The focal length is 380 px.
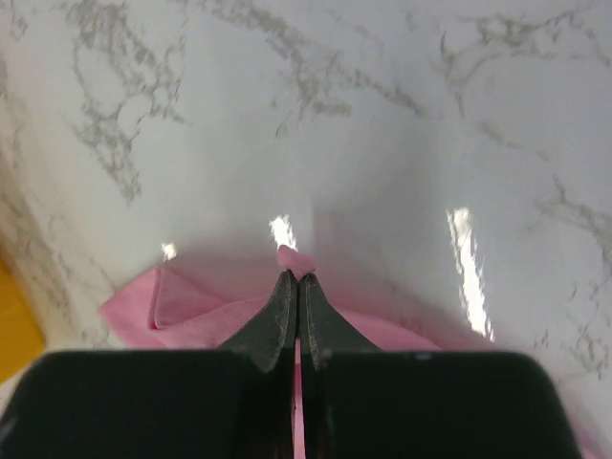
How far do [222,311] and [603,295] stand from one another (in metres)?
0.160

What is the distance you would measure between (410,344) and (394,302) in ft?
0.062

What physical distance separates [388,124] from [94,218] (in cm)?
15.9

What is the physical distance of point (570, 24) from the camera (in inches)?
4.81

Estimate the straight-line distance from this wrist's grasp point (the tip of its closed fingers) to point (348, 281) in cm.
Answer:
2.9

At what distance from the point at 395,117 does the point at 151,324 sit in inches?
6.15

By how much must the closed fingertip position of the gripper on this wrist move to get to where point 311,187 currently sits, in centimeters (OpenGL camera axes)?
(0.5, 3.9, -1.2)

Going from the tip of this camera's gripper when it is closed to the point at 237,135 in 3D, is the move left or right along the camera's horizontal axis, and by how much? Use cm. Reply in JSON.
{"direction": "left", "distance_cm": 2.7}

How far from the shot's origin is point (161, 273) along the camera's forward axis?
0.632 feet

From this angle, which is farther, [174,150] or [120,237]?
[120,237]

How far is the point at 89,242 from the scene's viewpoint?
8.05 inches

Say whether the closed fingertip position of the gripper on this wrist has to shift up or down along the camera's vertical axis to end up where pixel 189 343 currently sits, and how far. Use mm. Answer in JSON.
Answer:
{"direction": "down", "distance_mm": 35}

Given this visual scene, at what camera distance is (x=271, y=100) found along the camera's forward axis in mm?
156

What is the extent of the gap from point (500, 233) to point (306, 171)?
3.22 inches

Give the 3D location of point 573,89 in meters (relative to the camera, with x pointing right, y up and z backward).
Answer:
(0.092, 0.048, -0.127)

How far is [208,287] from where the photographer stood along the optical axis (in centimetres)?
19.0

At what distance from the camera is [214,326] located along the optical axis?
0.593 feet

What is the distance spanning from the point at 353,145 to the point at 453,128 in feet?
0.126

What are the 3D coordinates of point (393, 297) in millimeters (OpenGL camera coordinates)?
(39, -30, -165)

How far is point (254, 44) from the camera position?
151 mm

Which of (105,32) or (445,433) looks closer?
(445,433)

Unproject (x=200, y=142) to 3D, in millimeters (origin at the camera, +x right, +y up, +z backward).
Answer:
(-47, 40, -170)

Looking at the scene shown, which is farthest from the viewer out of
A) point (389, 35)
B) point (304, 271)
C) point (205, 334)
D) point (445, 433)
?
point (205, 334)

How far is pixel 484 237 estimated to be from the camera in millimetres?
148

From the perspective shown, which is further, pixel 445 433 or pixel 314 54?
pixel 314 54

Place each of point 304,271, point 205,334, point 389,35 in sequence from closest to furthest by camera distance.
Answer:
point 389,35 → point 304,271 → point 205,334

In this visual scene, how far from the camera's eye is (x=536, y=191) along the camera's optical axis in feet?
0.453
